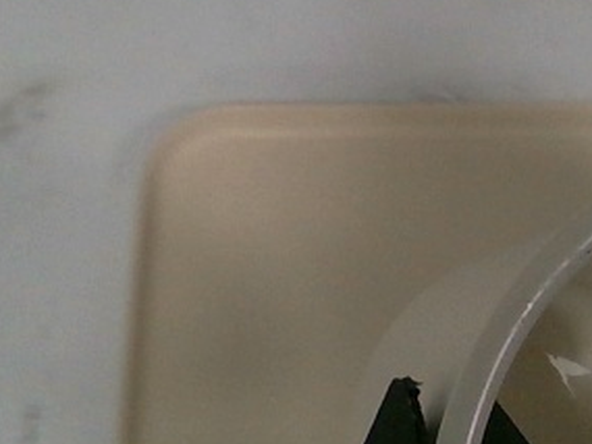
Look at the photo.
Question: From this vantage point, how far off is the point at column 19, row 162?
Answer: 0.323 meters.

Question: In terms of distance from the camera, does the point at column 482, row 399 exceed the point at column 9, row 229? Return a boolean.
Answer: False

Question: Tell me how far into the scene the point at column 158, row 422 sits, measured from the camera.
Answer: 0.276 meters.

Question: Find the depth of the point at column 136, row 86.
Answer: 0.338 meters.

